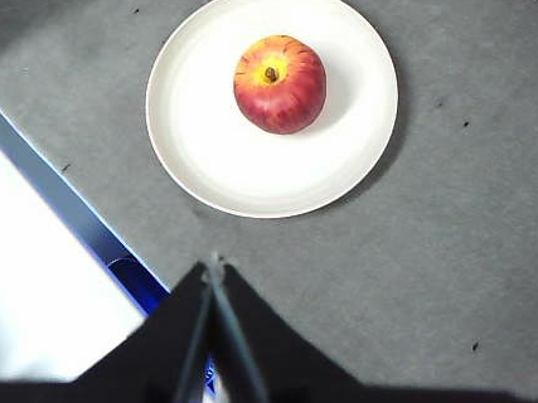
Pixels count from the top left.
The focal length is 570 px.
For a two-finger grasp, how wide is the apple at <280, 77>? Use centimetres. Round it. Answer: Approx. 7 cm
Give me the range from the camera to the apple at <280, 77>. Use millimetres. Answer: Approx. 413 mm
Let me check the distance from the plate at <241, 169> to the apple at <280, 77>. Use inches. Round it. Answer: Approx. 3 in
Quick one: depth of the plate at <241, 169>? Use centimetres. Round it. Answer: Approx. 46 cm
